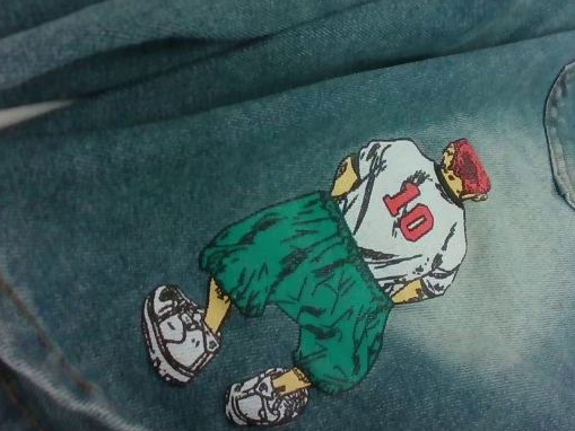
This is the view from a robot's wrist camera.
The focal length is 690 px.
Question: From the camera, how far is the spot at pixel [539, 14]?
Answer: The camera is 12.2 inches from the spot at pixel [539, 14].

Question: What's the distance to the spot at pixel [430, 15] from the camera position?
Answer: About 10.0 inches.

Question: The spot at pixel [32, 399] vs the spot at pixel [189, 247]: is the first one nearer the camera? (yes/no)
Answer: Yes

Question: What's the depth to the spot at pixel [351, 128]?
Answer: Close to 9.1 inches.

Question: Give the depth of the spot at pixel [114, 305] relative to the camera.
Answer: Somewhere near 6.8 inches.

